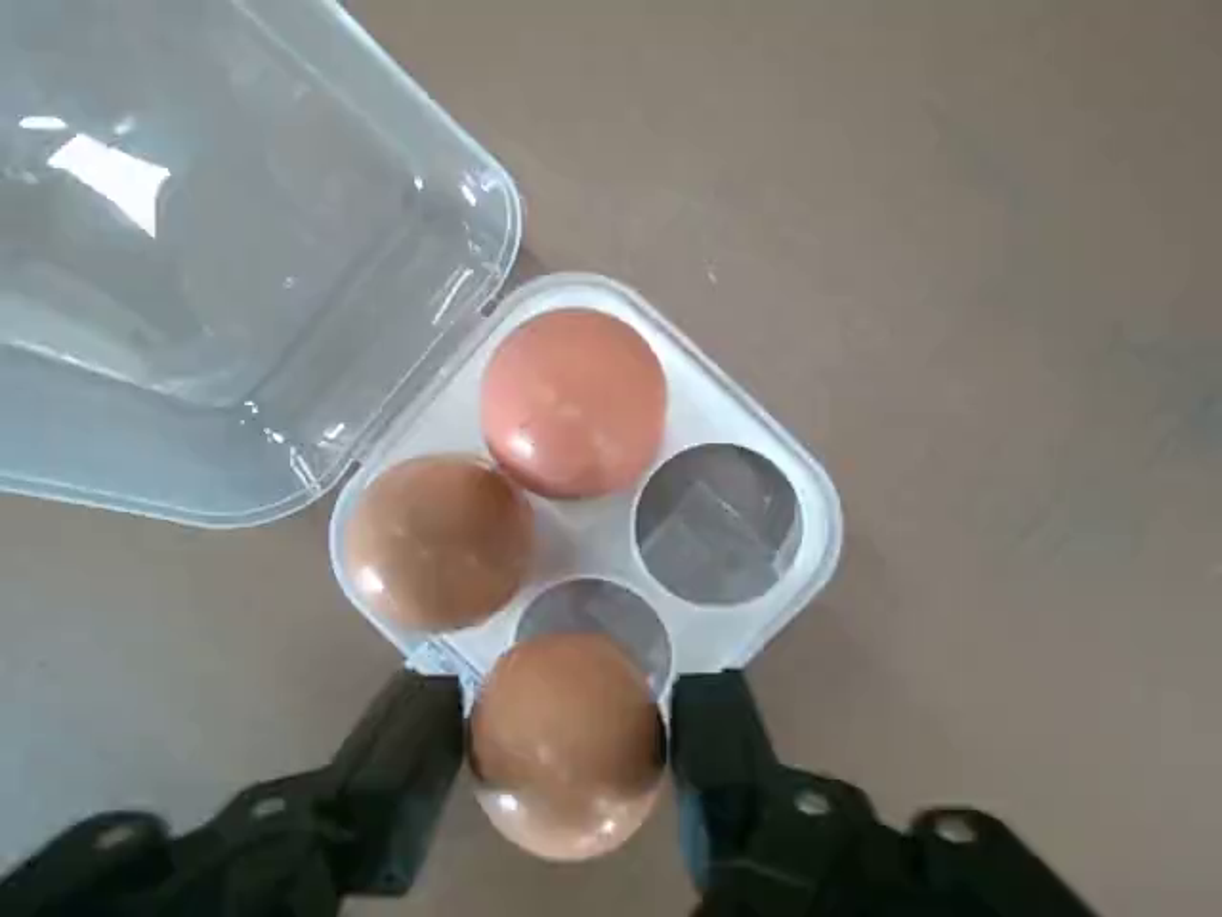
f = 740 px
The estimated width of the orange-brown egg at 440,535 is 42mm.
